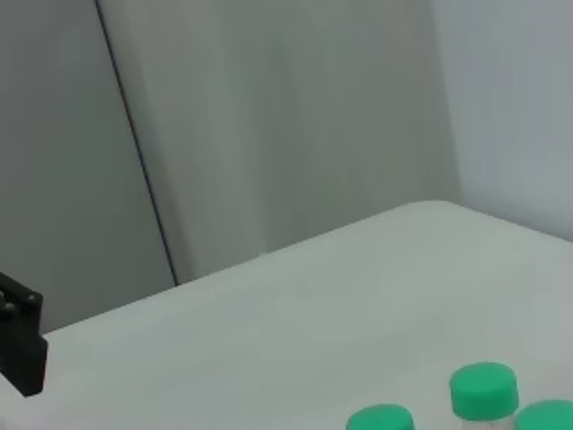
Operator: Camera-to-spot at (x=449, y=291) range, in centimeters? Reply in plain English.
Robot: The spot at (x=449, y=291) sits about 79 cm away.
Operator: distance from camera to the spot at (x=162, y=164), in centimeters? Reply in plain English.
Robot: That's 215 cm.
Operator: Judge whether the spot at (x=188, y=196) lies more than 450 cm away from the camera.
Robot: no
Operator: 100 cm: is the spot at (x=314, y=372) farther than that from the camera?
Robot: no
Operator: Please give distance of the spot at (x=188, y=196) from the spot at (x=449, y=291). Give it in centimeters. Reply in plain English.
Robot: About 132 cm apart.
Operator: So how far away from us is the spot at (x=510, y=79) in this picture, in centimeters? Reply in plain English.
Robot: Roughly 83 cm.
